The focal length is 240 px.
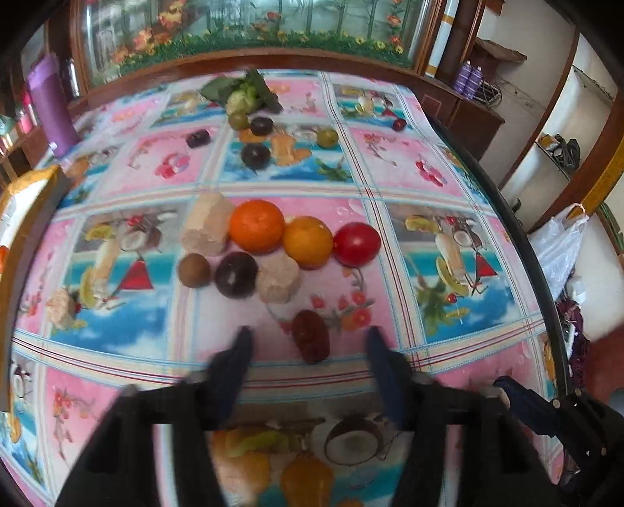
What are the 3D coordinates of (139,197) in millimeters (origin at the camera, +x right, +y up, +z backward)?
(-158, 67, -176)

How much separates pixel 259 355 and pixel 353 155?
22.0 centimetres

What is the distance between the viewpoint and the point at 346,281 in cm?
15.8

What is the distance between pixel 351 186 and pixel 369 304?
114 mm

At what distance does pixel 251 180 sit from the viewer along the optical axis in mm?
197

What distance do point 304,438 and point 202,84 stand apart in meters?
0.513

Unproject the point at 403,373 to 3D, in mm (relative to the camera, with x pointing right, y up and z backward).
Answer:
(35, -39, -78)

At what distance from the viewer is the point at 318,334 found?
12.3cm

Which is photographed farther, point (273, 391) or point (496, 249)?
point (496, 249)

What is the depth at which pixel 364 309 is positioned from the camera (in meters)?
0.148

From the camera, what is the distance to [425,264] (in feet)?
0.567

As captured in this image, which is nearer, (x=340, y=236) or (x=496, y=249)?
(x=340, y=236)

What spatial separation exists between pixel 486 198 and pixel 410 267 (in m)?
0.200

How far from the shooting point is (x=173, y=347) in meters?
0.121

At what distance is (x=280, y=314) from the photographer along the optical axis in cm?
14.1

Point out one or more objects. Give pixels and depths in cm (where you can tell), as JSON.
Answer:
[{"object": "plastic bag", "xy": [562, 245]}, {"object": "red tomato", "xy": [357, 244], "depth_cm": 14.6}, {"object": "purple bottle", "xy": [51, 105]}, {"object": "dark plum", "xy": [236, 273], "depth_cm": 13.0}, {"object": "dark red date", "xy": [309, 341], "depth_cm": 12.1}, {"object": "brown round fruit", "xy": [193, 270], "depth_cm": 12.8}]

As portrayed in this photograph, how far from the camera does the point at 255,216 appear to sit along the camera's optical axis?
0.459 feet
